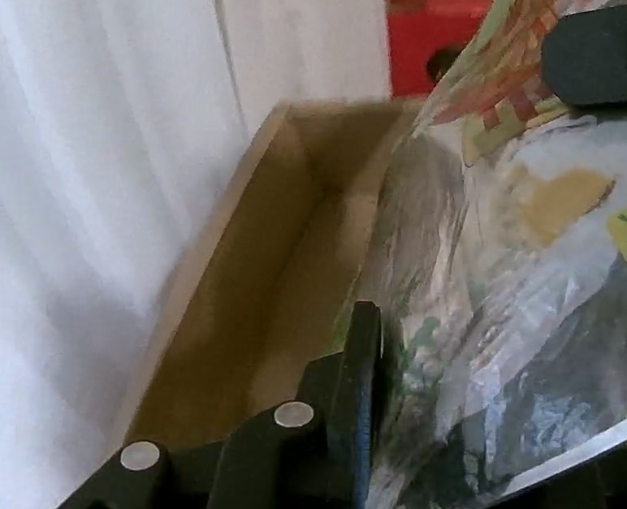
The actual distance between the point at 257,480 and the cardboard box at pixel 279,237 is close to 12.1 inches.
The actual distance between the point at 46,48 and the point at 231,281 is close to 7.2 inches.
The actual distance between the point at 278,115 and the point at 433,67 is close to 12.5 inches.
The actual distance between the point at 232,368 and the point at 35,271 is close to 5.6 inches.
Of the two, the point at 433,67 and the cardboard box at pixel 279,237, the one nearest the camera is the cardboard box at pixel 279,237.
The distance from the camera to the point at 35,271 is 10.8 inches.
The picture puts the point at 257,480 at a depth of 2.8 inches.
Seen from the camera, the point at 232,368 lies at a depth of 12.8 inches.
